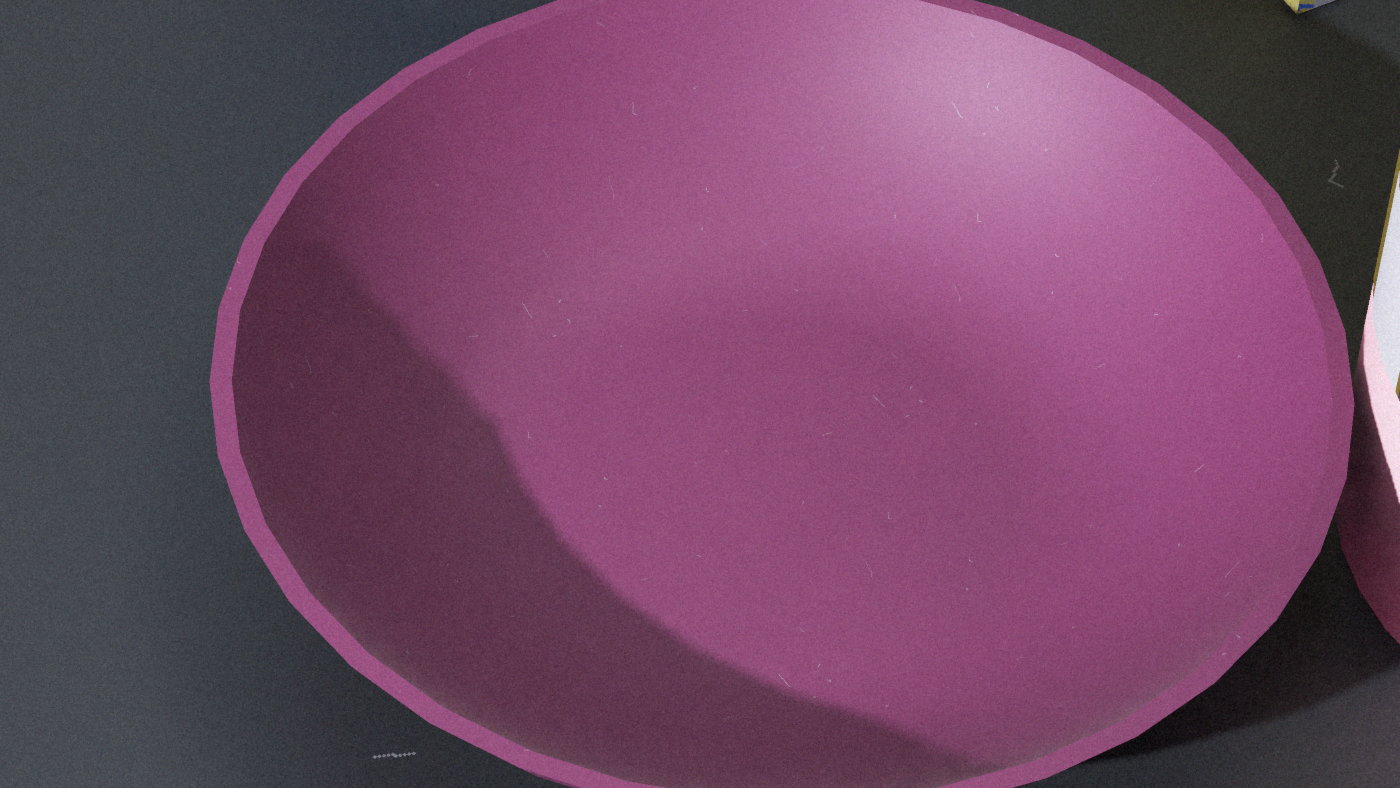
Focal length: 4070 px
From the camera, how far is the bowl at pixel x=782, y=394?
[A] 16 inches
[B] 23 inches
B

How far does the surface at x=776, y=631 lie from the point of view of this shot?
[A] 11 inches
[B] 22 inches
B

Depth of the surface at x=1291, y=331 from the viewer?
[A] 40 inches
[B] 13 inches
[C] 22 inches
C

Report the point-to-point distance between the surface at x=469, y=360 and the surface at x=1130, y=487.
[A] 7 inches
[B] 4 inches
B

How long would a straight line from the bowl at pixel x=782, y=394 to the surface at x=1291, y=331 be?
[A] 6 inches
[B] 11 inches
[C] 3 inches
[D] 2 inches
C

